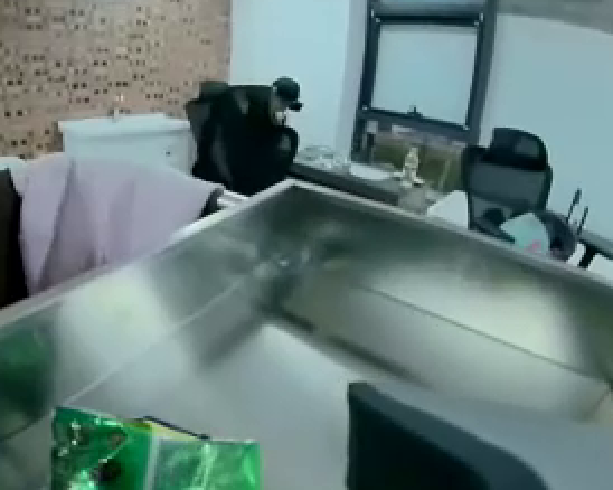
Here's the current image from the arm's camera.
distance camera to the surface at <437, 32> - 2.41 m
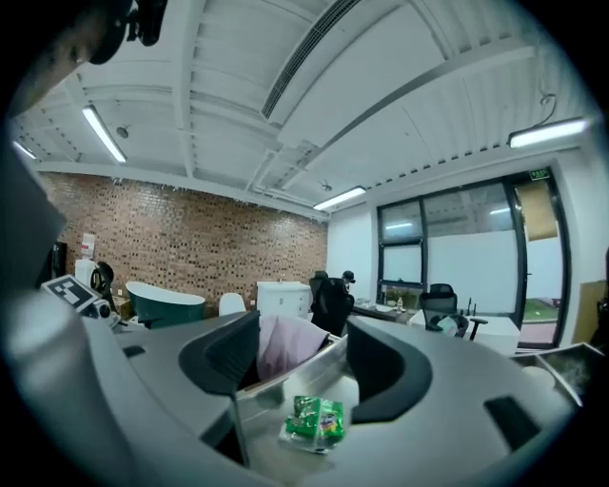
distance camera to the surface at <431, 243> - 2.06 m
